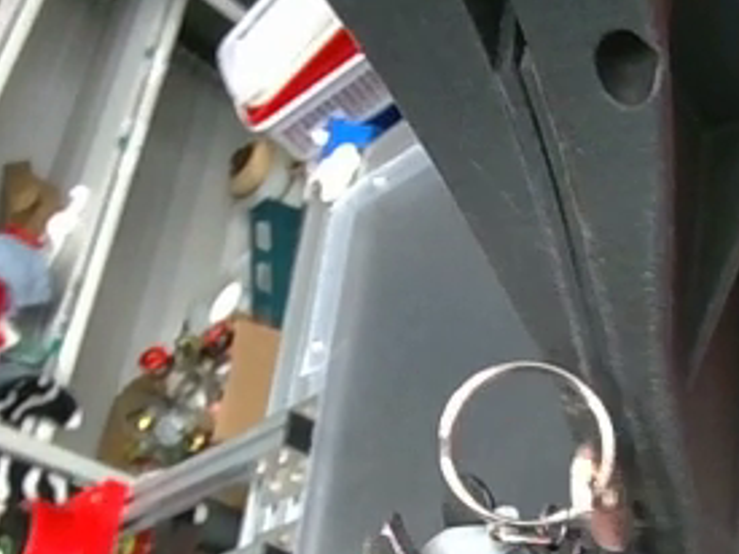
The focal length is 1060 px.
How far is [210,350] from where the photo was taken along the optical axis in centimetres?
219.8

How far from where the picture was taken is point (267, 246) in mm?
2532

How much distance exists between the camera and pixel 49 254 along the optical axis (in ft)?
7.614

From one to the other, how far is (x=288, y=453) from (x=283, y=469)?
0.015 metres

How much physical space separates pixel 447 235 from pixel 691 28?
703mm

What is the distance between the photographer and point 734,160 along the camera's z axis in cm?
16.1

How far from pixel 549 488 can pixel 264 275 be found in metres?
1.884

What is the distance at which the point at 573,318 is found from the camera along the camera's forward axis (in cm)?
14.6

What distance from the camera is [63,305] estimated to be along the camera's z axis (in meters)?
2.198

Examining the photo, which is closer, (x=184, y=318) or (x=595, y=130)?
(x=595, y=130)

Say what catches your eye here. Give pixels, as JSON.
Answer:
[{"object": "silver key ring", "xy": [525, 437]}]

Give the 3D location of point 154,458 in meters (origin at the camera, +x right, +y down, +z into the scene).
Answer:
(-0.419, 0.362, 2.157)

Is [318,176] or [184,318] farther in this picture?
[184,318]

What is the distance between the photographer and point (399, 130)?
3.285 ft

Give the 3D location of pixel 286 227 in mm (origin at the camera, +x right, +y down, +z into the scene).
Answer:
(-185, -109, 2563)

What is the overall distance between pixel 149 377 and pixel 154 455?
0.816 feet

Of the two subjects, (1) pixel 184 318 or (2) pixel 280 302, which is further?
(1) pixel 184 318

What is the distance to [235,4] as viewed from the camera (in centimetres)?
270.5
